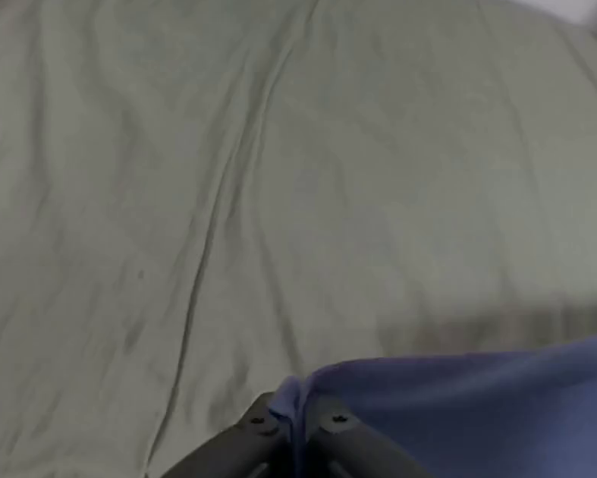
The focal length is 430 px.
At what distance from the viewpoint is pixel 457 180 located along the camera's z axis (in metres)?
0.36

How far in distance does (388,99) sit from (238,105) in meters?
0.15

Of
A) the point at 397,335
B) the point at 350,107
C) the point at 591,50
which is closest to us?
the point at 397,335

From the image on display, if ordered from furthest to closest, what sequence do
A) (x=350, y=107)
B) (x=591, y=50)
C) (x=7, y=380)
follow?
1. (x=591, y=50)
2. (x=350, y=107)
3. (x=7, y=380)

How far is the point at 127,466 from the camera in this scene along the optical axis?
0.19 m

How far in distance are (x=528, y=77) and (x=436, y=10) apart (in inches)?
7.86

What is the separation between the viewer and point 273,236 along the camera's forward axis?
0.29 metres

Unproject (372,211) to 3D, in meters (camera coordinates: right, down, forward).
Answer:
(0.055, -0.020, 0.318)

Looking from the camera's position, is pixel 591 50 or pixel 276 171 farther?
pixel 591 50

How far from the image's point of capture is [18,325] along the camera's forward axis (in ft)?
0.72

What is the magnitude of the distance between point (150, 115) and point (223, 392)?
9.37 inches

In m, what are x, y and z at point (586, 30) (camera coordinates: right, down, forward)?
(0.710, -0.502, 0.821)

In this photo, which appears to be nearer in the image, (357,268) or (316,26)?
(357,268)

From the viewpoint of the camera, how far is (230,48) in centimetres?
42.8

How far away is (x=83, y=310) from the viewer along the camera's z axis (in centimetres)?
23.4

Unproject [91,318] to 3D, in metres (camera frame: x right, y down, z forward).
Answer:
(-0.121, 0.047, 0.232)

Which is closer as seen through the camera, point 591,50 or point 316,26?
point 316,26

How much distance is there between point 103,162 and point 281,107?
0.535ft

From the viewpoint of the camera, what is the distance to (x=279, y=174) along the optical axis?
324 mm

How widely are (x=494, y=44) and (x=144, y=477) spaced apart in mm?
686

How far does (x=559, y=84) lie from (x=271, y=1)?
43.8cm

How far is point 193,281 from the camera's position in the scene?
259mm

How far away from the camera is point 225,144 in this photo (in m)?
0.33
